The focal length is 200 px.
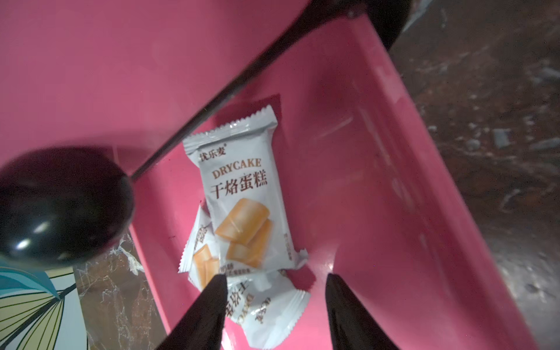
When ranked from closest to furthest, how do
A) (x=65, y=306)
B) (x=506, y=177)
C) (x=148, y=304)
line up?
(x=506, y=177) < (x=148, y=304) < (x=65, y=306)

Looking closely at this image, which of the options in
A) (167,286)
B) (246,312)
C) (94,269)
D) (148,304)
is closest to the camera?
(246,312)

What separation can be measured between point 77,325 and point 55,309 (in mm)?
50

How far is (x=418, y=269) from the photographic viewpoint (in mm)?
92

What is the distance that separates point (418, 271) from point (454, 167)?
4.7 centimetres

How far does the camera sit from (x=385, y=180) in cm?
9.6

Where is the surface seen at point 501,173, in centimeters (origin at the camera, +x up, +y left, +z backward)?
(0.0, -9.1, -7.8)

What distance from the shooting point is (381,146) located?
95 mm

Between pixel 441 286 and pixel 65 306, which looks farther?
pixel 65 306

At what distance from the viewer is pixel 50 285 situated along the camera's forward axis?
14.64 inches

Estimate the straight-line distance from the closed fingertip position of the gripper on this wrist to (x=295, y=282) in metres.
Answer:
0.03

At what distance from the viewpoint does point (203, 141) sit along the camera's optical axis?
105 mm

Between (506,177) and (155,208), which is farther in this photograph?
(155,208)

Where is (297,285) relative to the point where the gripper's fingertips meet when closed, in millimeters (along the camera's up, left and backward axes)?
(-13, -13, -24)

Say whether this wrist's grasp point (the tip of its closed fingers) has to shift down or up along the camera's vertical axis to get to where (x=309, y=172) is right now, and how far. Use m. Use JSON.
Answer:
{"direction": "up", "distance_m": 0.051}

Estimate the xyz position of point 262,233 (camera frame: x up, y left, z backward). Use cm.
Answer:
(-2.9, 0.7, -10.0)

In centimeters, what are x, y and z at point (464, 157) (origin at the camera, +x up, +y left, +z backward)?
(0.6, -8.1, -8.4)

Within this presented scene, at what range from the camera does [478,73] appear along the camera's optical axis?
0.08 metres

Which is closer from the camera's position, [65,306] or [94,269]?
[94,269]

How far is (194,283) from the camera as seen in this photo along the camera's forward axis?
0.13 metres

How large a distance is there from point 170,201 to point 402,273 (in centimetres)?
16.2

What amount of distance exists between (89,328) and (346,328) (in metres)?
0.46

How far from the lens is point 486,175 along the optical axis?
81mm

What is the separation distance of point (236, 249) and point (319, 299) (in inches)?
2.27

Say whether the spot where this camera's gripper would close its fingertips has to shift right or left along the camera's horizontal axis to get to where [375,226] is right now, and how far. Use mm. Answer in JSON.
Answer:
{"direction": "right", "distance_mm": 50}

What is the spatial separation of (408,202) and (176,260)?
0.522ft

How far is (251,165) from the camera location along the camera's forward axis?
3.97 inches
